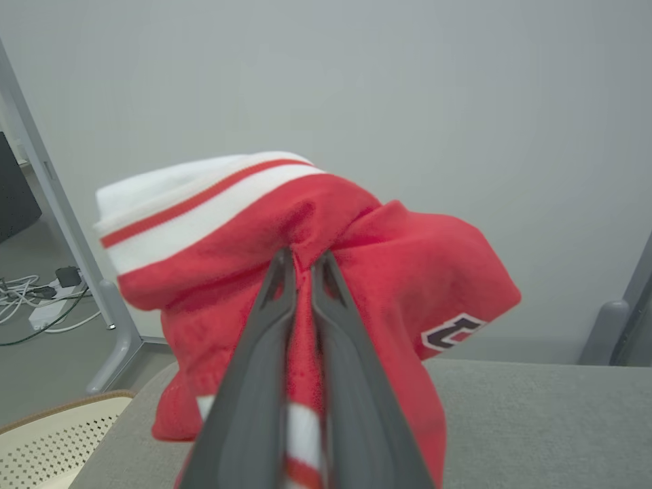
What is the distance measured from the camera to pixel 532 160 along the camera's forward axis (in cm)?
44.8

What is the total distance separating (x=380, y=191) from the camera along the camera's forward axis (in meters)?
0.500

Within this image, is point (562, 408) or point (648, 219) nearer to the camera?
point (562, 408)

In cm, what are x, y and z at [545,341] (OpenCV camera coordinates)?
(38.4, 16.9, 58.9)

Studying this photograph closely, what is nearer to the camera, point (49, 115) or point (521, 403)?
point (521, 403)

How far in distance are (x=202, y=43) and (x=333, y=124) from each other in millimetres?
209

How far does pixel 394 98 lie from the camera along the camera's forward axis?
17.07 inches

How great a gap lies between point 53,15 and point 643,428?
808mm

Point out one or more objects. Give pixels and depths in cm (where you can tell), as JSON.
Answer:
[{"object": "cream perforated basket", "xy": [34, 441], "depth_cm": 52.2}, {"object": "grey padded table", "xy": [556, 422], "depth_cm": 25.9}, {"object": "red garment", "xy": [394, 272]}, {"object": "grey frame leg", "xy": [102, 298], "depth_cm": 73.3}]

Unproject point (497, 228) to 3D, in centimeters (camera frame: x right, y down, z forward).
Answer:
(25.6, -2.4, 50.2)

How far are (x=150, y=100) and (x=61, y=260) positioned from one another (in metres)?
1.121

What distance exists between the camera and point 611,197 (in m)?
0.456

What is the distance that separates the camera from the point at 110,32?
43.5 centimetres

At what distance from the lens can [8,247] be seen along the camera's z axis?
1357 millimetres

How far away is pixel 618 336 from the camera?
21.51 inches

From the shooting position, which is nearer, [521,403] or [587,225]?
[521,403]

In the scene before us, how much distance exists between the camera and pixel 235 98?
0.461m

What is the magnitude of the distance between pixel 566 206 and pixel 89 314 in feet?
3.901
